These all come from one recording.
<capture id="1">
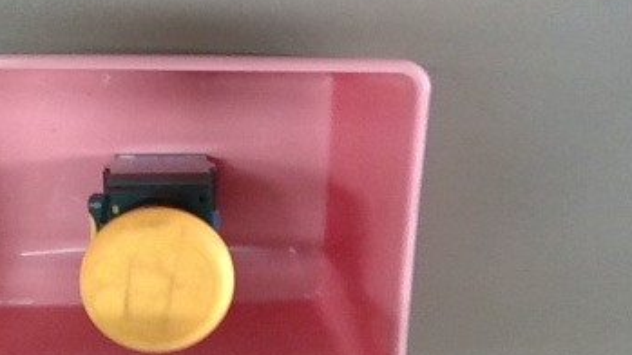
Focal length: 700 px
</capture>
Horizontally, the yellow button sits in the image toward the left.
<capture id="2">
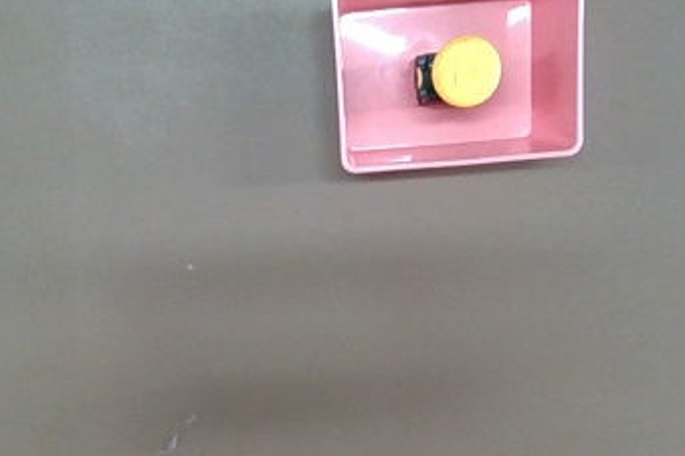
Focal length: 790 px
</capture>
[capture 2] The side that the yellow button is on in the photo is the right.
